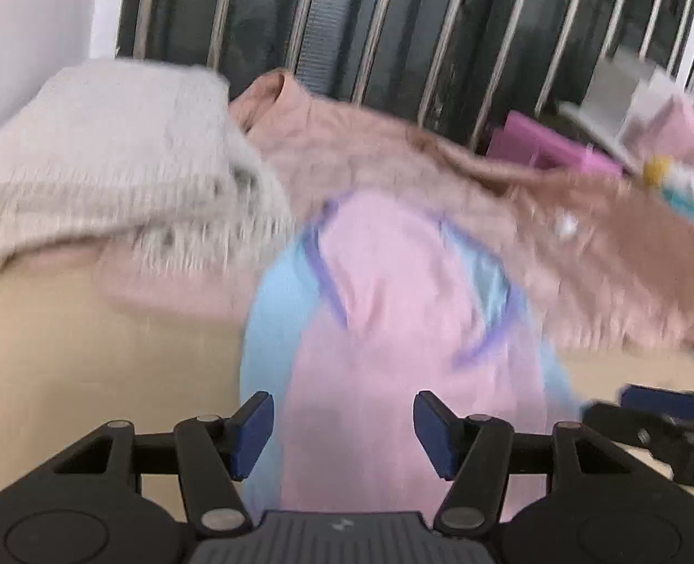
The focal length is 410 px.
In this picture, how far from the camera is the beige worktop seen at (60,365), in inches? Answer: 8 inches
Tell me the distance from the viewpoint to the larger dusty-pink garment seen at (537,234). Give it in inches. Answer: 20 inches
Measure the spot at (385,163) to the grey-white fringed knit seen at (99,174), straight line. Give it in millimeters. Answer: 443 millimeters
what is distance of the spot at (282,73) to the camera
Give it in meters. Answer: 0.60 meters
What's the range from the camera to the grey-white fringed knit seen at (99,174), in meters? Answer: 0.27 meters
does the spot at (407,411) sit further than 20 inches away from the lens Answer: no
